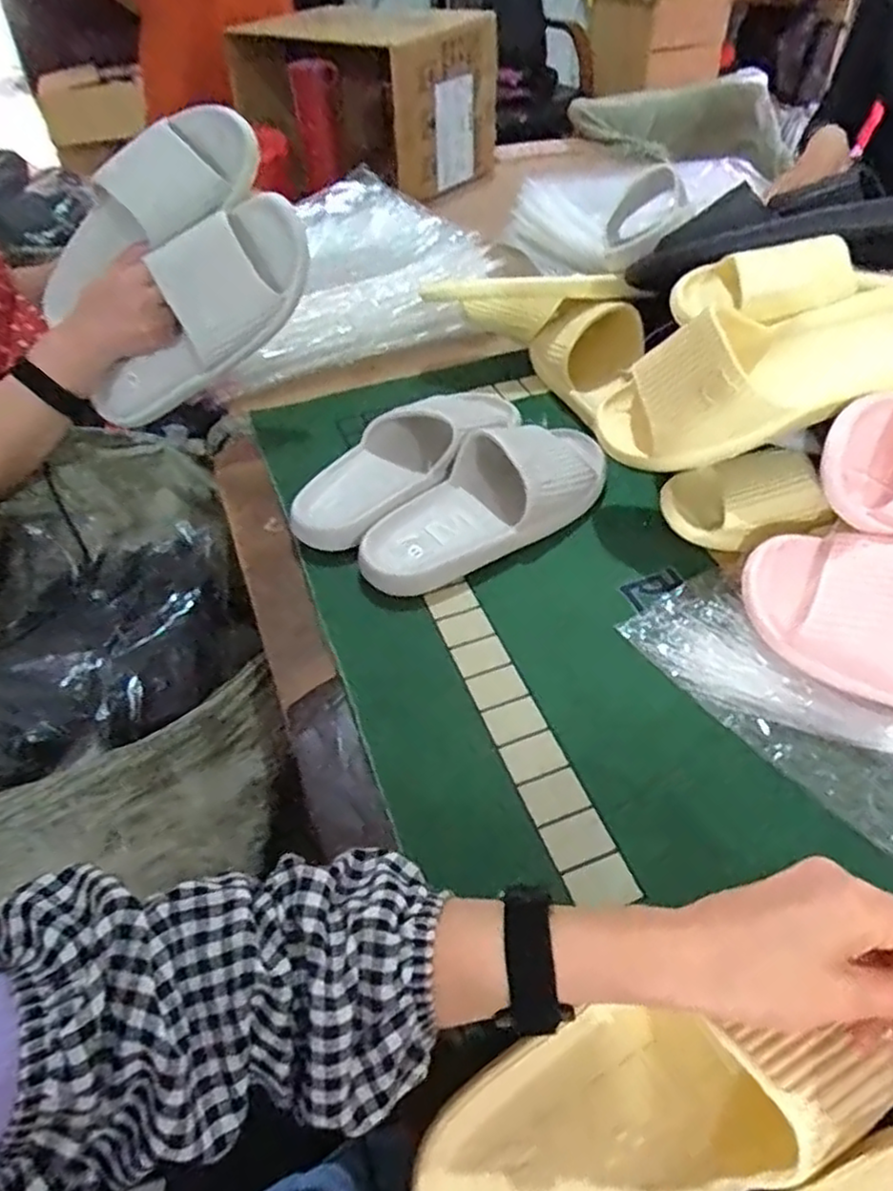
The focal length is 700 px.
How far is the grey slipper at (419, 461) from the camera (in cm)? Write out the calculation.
Edge pixels: (301, 543), (496, 394)
Actual size across the line of sight ≈ 23.4 cm
Size in the image = √((496 − 301)² + (543 − 394)²) = 245 px
Distance = focal length × actual size / size in the image = 700 × 23.4 / 245 = 66.9 cm
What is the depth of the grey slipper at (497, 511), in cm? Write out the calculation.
Edge pixels: (358, 563), (600, 447)
Actual size across the line of sight ≈ 23.9 cm
Size in the image = √((600 − 358)² + (563 − 447)²) = 268 px
Distance = focal length × actual size / size in the image = 700 × 23.9 / 268 = 62.4 cm
